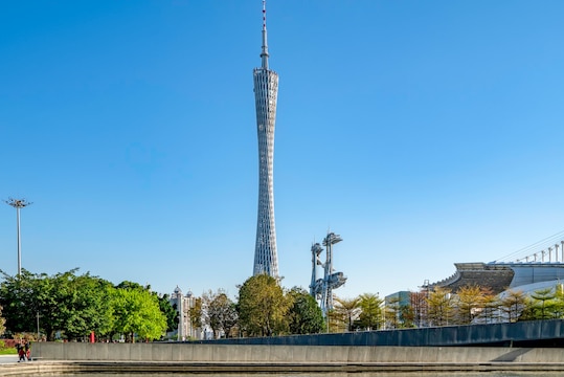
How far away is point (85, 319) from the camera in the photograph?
1782 inches

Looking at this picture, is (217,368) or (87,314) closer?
(217,368)

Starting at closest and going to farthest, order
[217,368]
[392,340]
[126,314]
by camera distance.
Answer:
1. [217,368]
2. [392,340]
3. [126,314]

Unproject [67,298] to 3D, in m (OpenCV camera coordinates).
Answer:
(-13.52, 6.96, 44.19)

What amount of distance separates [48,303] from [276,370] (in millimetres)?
20334

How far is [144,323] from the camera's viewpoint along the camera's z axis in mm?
60988

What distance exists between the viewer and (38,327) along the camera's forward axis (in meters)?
42.5

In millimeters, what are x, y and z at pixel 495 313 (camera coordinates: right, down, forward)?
(21542, 12619, 71630)

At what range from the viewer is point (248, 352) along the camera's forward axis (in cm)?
3054

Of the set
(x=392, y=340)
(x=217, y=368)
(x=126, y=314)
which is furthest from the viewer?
(x=126, y=314)

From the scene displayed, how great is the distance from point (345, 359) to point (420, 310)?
164ft

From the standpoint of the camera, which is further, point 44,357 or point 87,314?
point 87,314

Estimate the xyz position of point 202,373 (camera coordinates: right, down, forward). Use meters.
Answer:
(-3.20, 7.43, 28.35)

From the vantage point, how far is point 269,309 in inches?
2385

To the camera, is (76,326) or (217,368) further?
(76,326)

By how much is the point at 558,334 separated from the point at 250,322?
91.1 feet

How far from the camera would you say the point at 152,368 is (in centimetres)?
2900

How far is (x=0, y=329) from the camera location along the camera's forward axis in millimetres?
45448

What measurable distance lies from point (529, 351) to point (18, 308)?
99.8 ft

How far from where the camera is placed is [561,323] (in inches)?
1556

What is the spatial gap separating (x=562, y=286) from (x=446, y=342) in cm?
3002

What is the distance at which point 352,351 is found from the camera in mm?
30949

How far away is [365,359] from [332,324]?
45208mm
